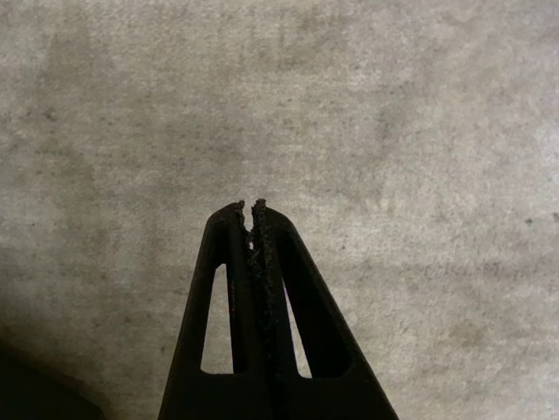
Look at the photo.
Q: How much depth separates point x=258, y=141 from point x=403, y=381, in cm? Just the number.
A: 9
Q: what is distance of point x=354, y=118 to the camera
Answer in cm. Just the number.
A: 45
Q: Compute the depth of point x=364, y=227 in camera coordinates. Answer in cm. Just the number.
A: 48
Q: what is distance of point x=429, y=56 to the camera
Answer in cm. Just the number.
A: 45
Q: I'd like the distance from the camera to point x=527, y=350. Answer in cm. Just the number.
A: 54
